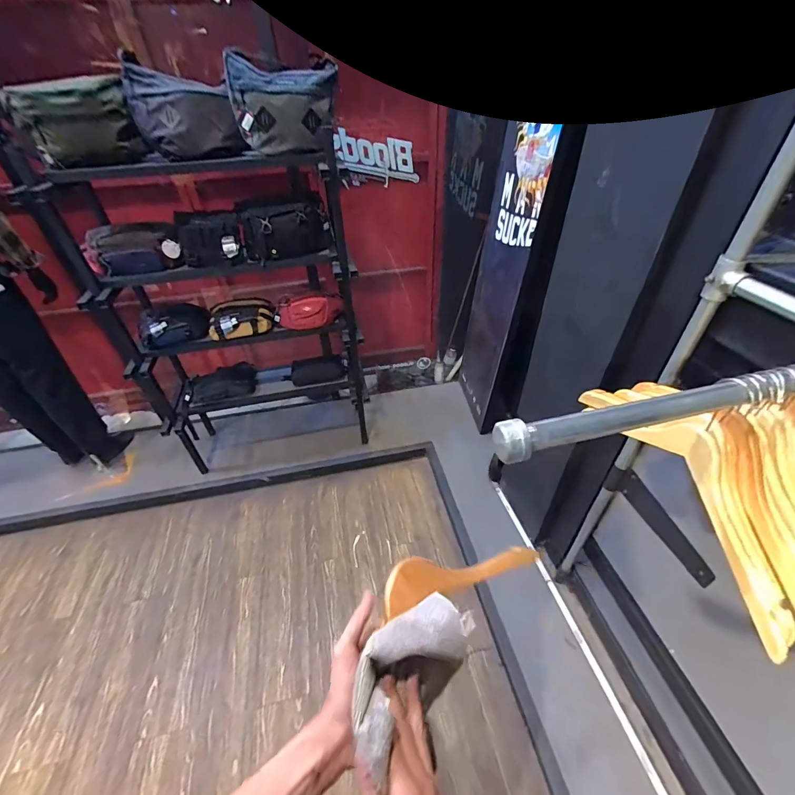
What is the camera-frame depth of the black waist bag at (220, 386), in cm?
171.8
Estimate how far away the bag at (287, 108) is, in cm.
108.7
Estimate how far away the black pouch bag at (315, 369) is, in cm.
178.5
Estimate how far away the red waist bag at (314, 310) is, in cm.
152.2
